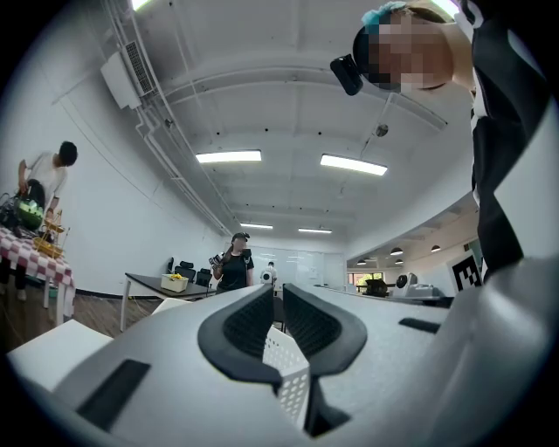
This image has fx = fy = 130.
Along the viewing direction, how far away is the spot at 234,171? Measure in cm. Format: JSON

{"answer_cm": 347}

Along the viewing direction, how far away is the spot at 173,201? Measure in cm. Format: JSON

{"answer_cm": 287}

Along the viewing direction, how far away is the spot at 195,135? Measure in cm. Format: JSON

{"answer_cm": 238}

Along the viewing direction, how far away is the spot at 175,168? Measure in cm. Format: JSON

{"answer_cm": 219}

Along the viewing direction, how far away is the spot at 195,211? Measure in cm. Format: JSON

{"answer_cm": 381}

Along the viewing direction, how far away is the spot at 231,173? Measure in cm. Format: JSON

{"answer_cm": 353}

